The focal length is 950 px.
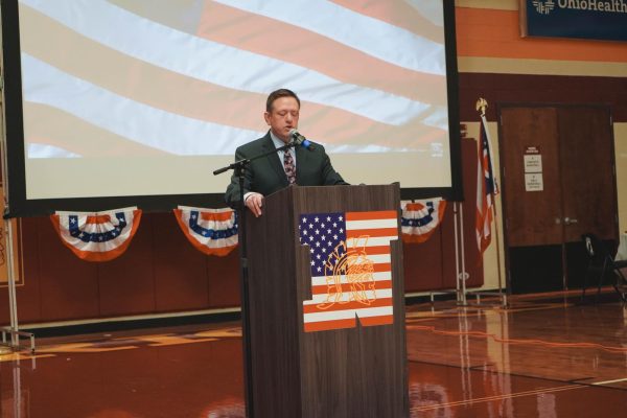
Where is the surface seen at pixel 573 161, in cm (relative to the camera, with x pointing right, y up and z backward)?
(315, 58, -1155)

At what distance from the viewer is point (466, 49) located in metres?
11.0

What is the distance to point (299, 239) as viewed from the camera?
3301 mm

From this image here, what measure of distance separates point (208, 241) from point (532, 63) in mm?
4878

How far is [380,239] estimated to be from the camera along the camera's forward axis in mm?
3453

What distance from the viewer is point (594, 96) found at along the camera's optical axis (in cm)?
1178

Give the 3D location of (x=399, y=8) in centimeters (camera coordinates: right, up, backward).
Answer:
(87, 203, -964)

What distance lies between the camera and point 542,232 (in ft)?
37.1

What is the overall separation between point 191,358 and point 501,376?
237 cm

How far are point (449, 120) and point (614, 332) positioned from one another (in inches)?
134

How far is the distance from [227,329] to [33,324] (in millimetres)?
1761

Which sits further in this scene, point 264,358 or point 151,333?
point 151,333

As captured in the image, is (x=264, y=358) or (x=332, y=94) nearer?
(x=264, y=358)

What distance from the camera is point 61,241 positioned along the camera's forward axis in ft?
28.9

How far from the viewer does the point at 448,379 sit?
17.6 ft

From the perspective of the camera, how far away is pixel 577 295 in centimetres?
1091

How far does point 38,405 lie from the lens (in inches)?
198

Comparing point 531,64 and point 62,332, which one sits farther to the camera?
point 531,64

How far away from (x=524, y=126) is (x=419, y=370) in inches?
240

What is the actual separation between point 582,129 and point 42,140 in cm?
671

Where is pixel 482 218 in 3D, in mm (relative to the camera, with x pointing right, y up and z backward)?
(1749, -103, -9867)

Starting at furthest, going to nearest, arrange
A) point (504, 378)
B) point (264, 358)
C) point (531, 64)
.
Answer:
point (531, 64), point (504, 378), point (264, 358)

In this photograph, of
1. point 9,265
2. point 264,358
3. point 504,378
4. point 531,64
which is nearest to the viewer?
point 264,358
